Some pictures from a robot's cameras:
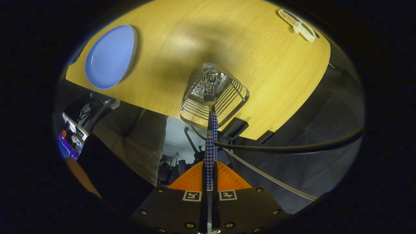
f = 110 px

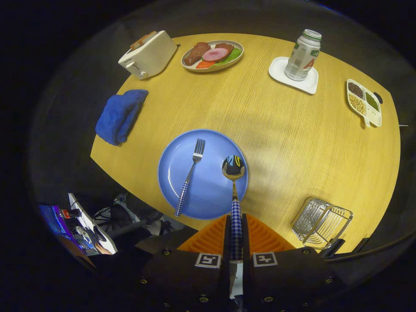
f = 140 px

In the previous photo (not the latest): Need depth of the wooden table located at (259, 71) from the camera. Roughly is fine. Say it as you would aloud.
twenty centimetres
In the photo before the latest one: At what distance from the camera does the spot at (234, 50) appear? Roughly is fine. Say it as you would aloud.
seventeen centimetres
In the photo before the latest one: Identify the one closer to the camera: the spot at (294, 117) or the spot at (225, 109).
the spot at (225, 109)
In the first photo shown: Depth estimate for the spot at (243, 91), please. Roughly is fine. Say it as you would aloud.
twenty-four centimetres
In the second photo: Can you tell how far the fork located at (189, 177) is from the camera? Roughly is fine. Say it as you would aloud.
thirty-one centimetres
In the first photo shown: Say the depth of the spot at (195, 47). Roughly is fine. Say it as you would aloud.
sixteen centimetres
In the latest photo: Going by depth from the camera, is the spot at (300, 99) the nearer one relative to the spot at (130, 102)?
yes
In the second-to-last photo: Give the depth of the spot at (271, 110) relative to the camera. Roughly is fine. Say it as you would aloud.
twenty-nine centimetres
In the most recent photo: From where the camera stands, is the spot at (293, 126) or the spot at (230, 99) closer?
the spot at (293, 126)
